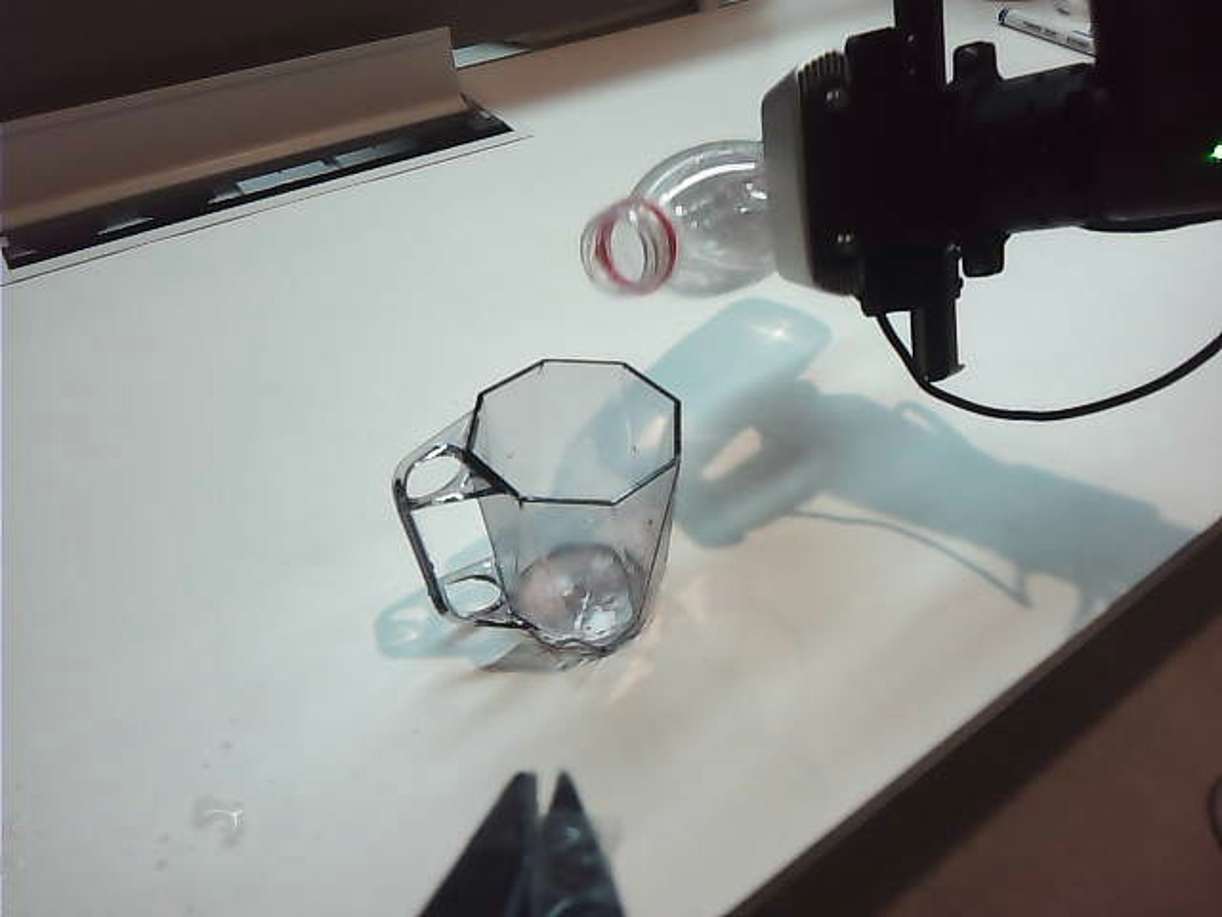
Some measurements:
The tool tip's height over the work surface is 22 centimeters.
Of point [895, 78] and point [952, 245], point [895, 78] is higher.
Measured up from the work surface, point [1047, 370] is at 0 centimeters.
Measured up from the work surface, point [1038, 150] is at 18 centimeters.
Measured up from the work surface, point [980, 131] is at 18 centimeters.
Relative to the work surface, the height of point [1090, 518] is 0 centimeters.
